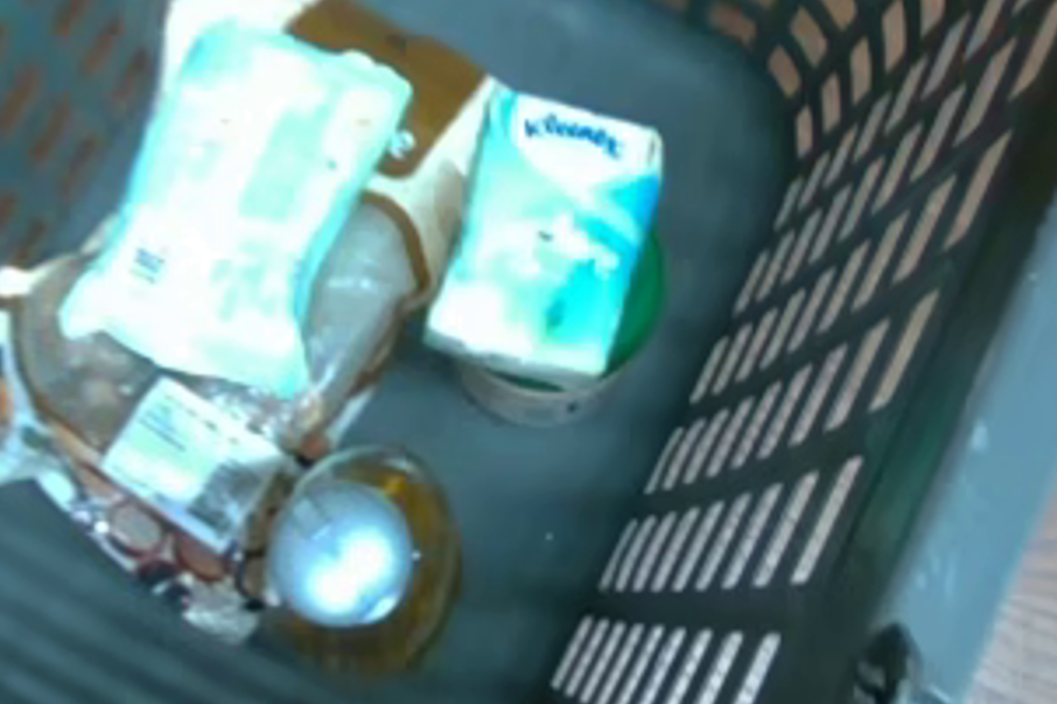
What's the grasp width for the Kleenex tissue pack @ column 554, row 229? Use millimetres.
Edge to edge, the Kleenex tissue pack @ column 554, row 229 spans 50 millimetres.
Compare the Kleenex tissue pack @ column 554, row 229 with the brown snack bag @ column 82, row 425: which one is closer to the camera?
The nearer to the camera, of the Kleenex tissue pack @ column 554, row 229 and the brown snack bag @ column 82, row 425, is the Kleenex tissue pack.
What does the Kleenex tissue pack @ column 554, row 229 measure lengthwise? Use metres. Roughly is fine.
Measured along its longest side, the Kleenex tissue pack @ column 554, row 229 is about 0.08 metres.
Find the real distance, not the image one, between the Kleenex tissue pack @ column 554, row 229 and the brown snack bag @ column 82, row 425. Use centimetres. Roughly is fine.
distance from the Kleenex tissue pack @ column 554, row 229 to the brown snack bag @ column 82, row 425 is roughly 17 centimetres
